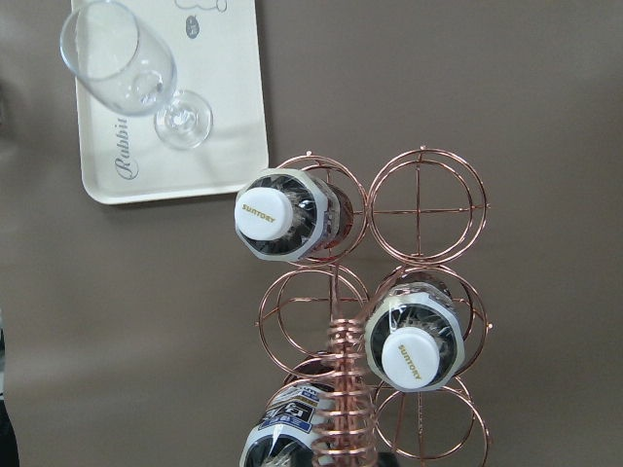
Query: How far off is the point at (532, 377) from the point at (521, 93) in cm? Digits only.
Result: 32.8
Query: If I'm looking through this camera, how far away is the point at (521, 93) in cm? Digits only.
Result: 52.7
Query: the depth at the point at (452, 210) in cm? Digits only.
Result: 52.4
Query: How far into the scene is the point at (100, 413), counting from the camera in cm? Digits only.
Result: 53.2
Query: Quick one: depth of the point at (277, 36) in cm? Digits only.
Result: 54.2
